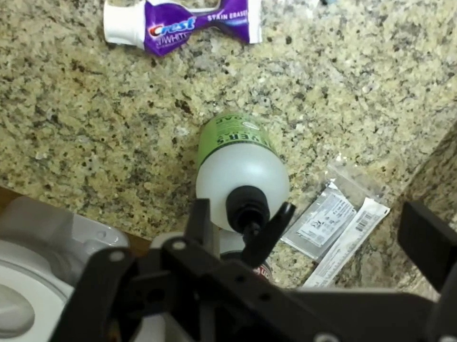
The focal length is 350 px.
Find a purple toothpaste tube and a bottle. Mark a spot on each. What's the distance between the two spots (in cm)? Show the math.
Purple toothpaste tube: pixel (153, 25), depth ≈ 28.0 cm
Bottle: pixel (242, 175), depth ≈ 22.9 cm
Gap in the image plane ≈ 14.0 cm
Depth gap = 28.0 - 22.9 = 5.1 cm
Total distance = √(gap in the image plane² + depth gap²) = √(14.0² + 5.1²) = 14.9 cm
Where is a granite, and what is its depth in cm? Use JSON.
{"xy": [77, 113], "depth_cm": 32.7}
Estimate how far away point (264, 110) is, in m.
0.341
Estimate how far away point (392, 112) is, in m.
0.352
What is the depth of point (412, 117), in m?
0.357
